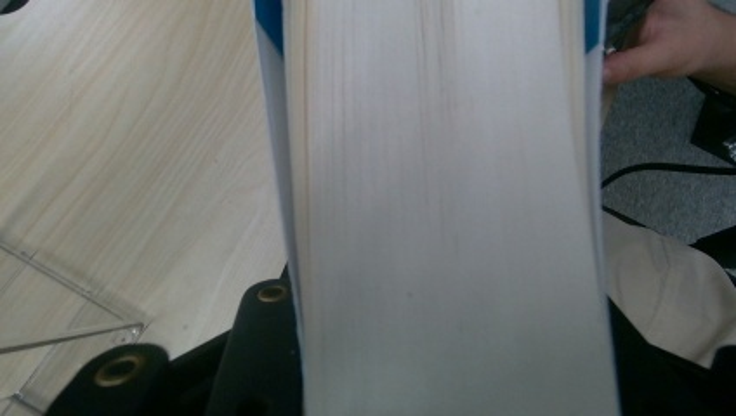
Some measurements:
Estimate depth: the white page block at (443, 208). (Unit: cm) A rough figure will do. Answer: It's about 6 cm away.
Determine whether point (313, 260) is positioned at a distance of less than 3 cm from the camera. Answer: Nope.
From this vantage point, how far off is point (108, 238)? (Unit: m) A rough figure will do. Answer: Estimated at 0.28 m.
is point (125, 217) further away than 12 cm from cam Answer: Yep.
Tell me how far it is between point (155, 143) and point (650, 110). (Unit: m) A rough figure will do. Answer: Around 1.35 m.
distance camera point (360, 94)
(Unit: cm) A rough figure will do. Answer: Point (360, 94) sits about 6 cm away.
